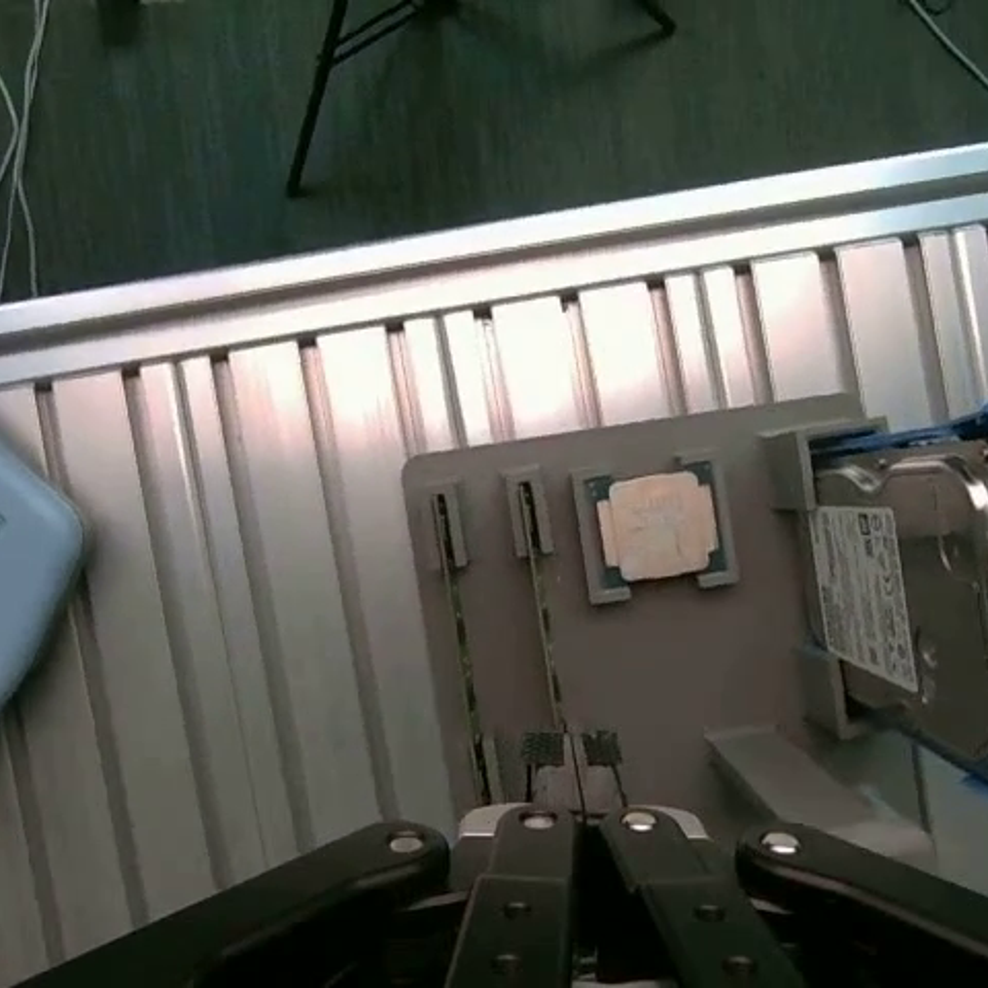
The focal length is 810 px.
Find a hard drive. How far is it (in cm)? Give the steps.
Position in the image: (949, 608)
Edge pixels: (941, 431), (964, 766)
Size in pixels = sqrt((964 - 941)^2 + (766 - 431)^2) = 336 px
Actual size: about 10.1 cm
Distance = focal length * actual size / size in pixels = 810 * 10.1 / 336 = 24.3 cm
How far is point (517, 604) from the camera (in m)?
0.356
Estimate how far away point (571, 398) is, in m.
0.365
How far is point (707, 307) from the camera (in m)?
0.367
